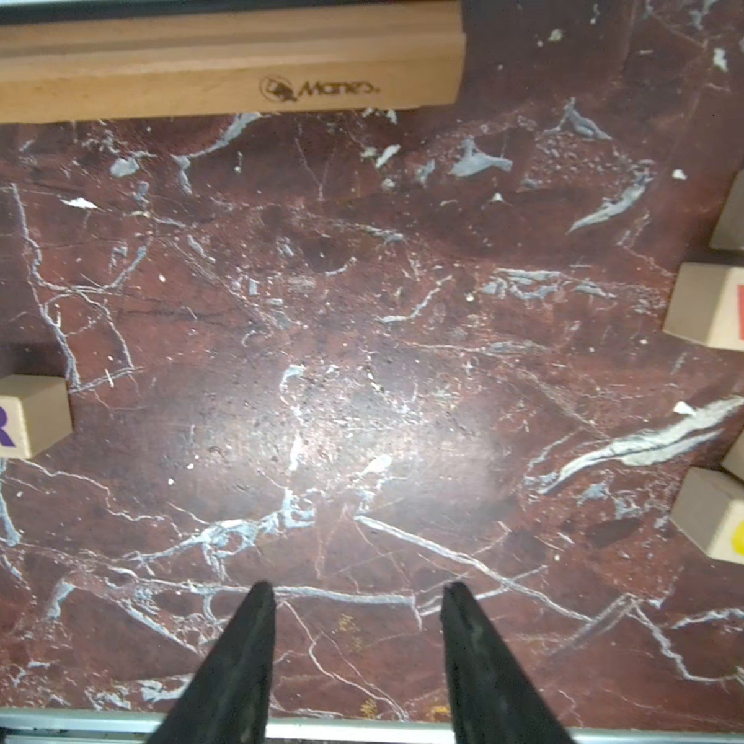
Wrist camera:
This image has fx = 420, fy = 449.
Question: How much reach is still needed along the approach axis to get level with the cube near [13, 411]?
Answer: 0.099 metres.

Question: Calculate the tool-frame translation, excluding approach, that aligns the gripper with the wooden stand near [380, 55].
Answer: 0.006 metres to the right, 0.108 metres up.

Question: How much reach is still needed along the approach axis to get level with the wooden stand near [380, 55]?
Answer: 0.083 metres.

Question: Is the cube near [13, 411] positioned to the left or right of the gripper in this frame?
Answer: Left.

